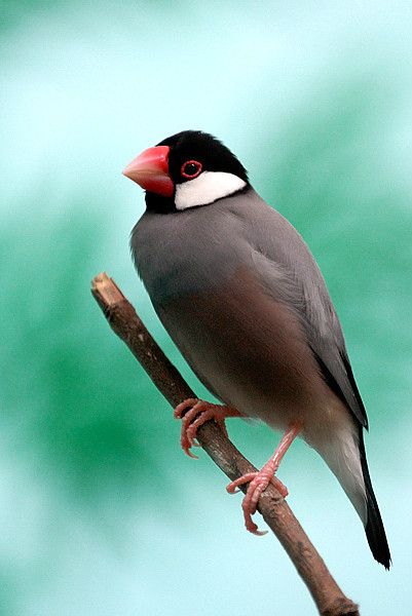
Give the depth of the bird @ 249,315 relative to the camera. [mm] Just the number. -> 278
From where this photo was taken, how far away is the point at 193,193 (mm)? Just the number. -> 297
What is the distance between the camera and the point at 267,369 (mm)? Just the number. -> 281
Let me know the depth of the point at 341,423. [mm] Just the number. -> 297
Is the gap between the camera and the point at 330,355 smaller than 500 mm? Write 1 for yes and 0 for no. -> 1
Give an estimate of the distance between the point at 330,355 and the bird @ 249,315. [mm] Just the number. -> 30
